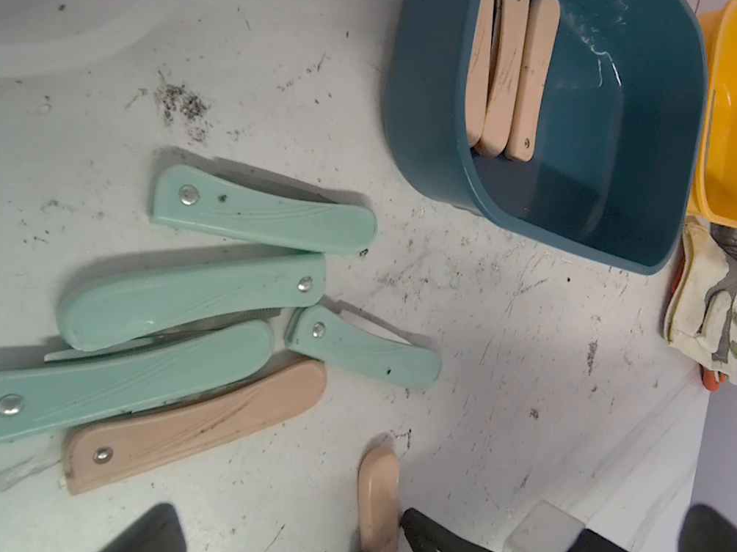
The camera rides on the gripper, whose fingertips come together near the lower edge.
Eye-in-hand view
Query: Distance, please: fingertips to the teal storage box near column 598, row 196. (Unit: millimeters)
Result: I'd put it at 330 millimeters.
